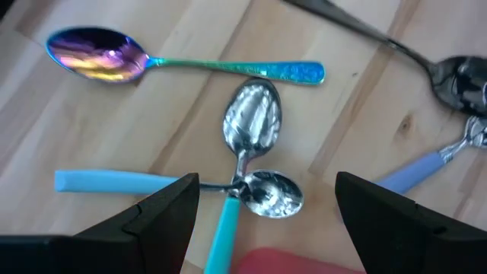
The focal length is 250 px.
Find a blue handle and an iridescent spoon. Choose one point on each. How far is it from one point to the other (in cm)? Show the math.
Blue handle: pixel (218, 261), depth ≈ 15.9 cm
Iridescent spoon: pixel (95, 52), depth ≈ 15.1 cm
Gap across the image ≈ 15.3 cm
Depth gap = 15.9 - 15.1 = 0.8 cm
Distance = √(gap across the image² + depth gap²) = √(15.3² + 0.8²) = 15.3 cm
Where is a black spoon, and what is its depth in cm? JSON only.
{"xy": [457, 74], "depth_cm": 17.3}
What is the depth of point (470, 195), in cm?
18.7
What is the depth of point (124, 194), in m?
0.17
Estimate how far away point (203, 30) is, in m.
0.17
